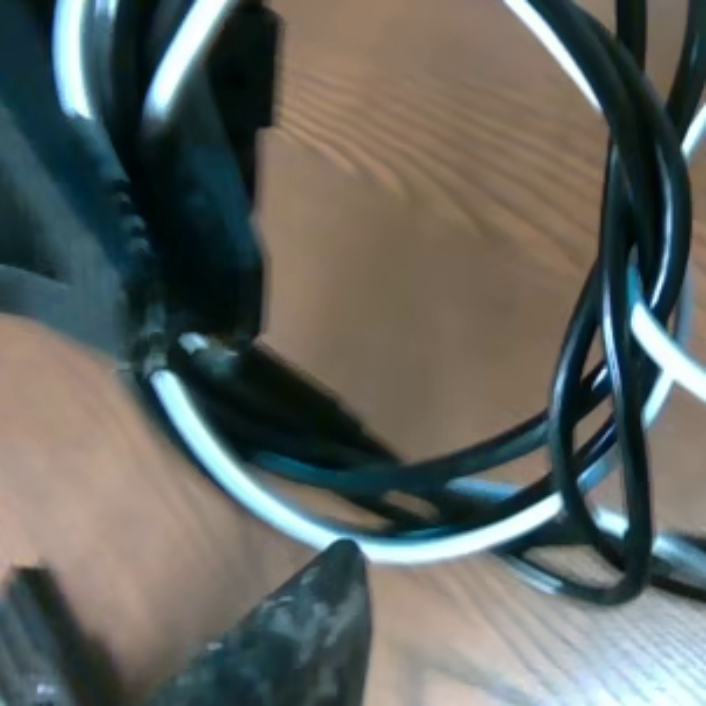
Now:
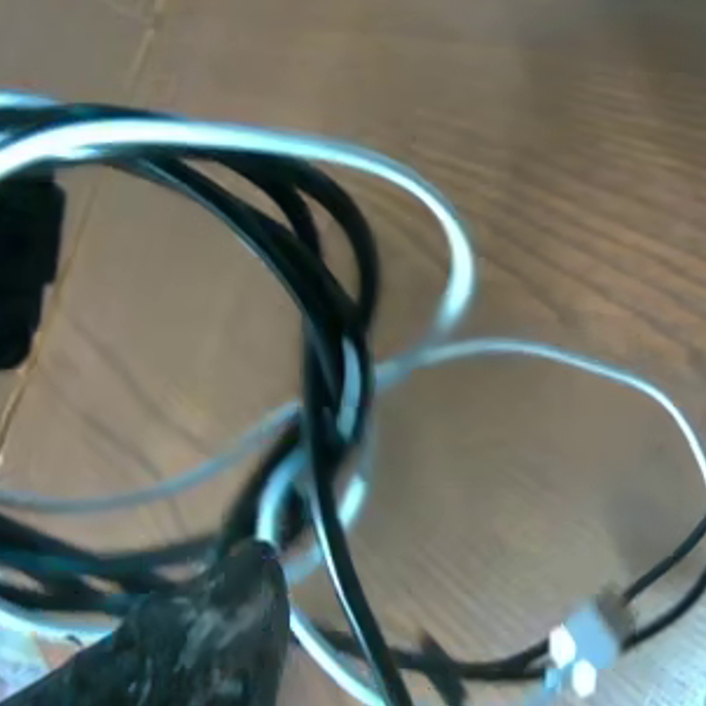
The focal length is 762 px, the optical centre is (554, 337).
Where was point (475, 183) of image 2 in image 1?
[518, 148]
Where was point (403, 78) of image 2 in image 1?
[454, 43]
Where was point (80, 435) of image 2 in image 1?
[48, 349]
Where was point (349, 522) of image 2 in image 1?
hidden
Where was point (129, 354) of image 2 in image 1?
hidden
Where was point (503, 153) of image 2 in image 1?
[550, 123]
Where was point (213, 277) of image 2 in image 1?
hidden
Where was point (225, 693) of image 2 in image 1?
on the gripper
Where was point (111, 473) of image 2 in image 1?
[80, 389]
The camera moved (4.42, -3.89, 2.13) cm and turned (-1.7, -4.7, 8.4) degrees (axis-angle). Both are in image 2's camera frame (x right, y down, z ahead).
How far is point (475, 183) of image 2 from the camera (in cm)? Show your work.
Match in image 1: (518, 148)
Lens distortion: small
With the camera's turn undone = (518, 148) rotated by (1.7, 4.7, -8.4) degrees = (551, 127)
Disparity in x = 551 - 475 = 76 px
Pixels from centre = 551 - 554 = -3 px
Depth = (focal length * move right - pixels from centre * move ahead) / disparity = (762 * 4.42 - (-3) * 2.13) / 76 = (3368.04 - (-6.39)) / 76 = 3374.43 / 76 = 44.4 cm
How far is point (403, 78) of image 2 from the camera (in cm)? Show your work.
Match in image 1: (454, 43)
Lens distortion: small
With the camera's turn undone = (454, 43) rotated by (1.7, 4.7, -8.4) degrees = (473, 33)
Disparity in x = 473 - 403 = 70 px
Pixels from centre = 473 - 554 = -81 px
Depth = (focal length * move right - pixels from centre * move ahead) / disparity = (762 * 4.42 - (-81) * 2.13) / 70 = (3368.04 - (-172.53)) / 70 = 3540.57 / 70 = 50.6 cm
